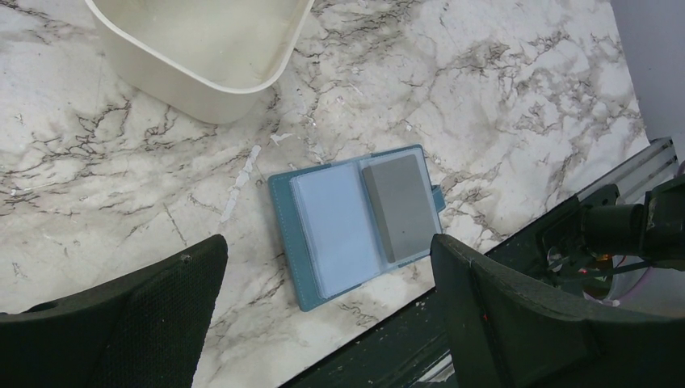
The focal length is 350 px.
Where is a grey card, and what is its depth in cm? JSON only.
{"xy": [400, 206], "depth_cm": 30.3}
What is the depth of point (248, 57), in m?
0.27
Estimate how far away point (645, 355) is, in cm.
4.9
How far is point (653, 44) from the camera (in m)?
0.57
